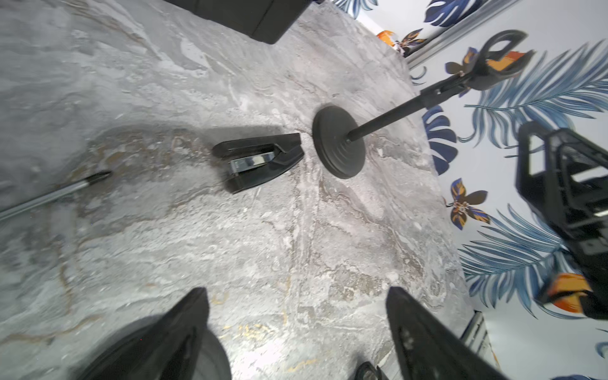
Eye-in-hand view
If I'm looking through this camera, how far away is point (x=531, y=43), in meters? About 0.511 meters.
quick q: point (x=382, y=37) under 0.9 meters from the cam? Yes.
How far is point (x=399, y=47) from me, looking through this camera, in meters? Roughly 0.683 meters from the viewpoint.
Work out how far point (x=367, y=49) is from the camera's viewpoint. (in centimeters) It's 51.3 centimeters away.
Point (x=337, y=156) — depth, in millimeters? Maybe 322 millimeters.
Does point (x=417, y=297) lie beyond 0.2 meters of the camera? Yes.
